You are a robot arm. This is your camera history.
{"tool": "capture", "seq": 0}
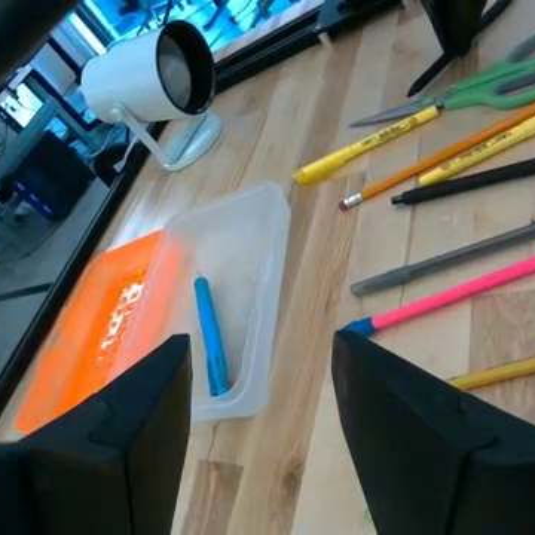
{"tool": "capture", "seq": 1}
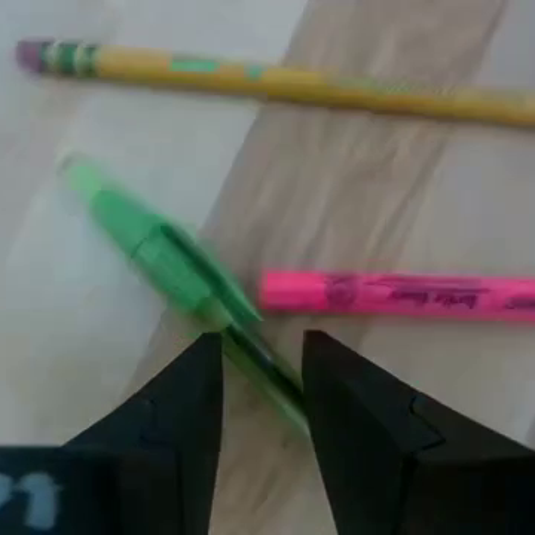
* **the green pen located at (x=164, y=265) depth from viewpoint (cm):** 11.4
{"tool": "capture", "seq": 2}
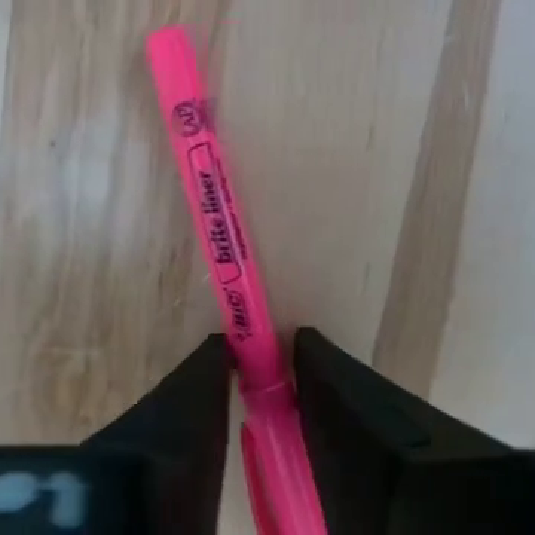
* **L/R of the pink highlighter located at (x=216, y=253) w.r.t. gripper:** left
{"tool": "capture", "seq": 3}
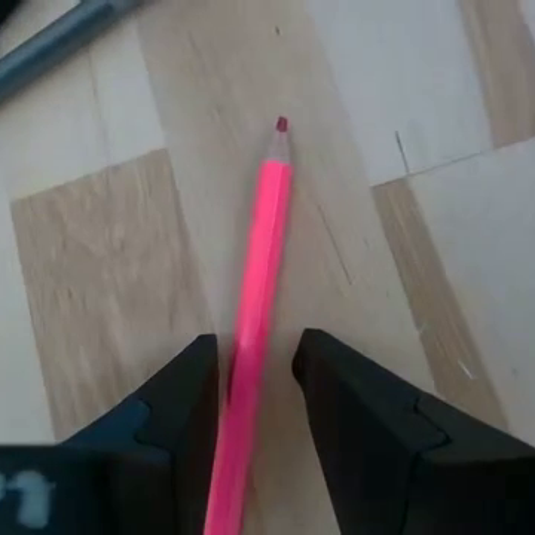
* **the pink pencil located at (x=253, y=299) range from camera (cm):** 8.5
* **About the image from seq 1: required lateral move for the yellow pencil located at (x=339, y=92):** right
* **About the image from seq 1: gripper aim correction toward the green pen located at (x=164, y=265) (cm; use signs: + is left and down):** (2.4, -1.8)
